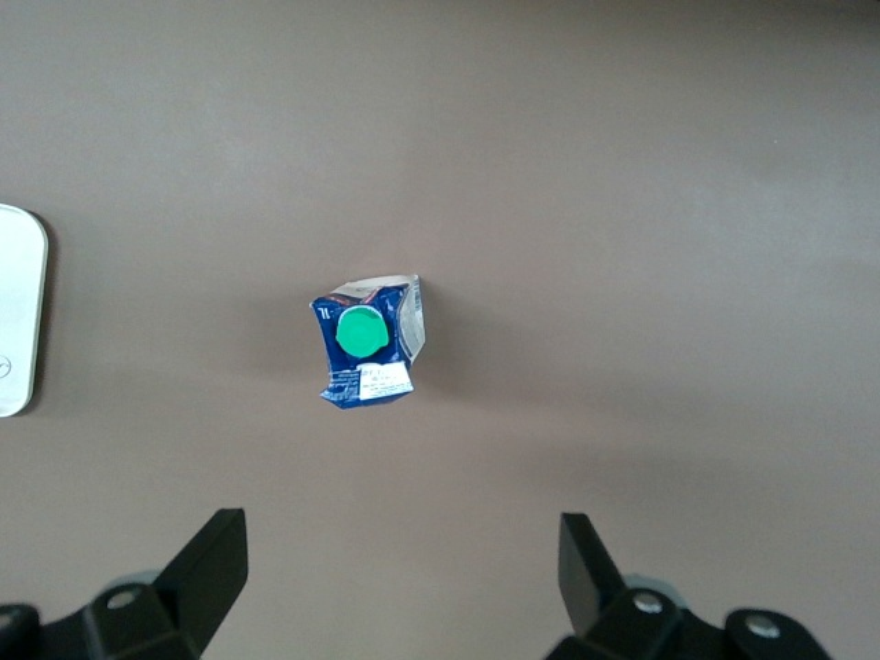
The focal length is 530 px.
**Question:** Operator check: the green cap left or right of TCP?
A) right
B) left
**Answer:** B

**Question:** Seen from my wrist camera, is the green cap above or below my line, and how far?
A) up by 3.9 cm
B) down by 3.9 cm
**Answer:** A

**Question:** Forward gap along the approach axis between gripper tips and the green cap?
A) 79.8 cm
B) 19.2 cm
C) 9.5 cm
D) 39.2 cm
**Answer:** B

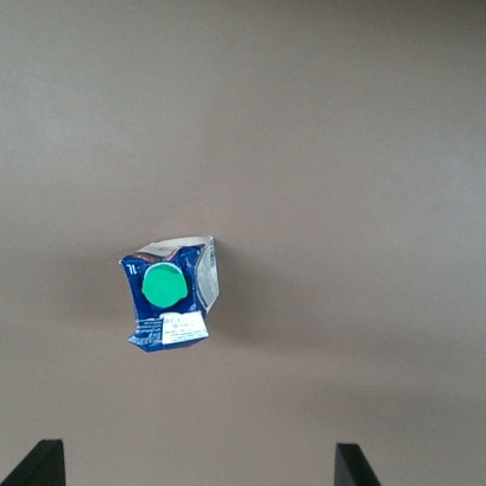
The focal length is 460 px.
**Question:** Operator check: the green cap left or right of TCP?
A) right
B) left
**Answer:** B

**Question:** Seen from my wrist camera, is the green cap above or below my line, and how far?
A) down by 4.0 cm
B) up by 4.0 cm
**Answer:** B

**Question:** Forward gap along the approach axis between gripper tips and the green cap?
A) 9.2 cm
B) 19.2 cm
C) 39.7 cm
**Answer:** B

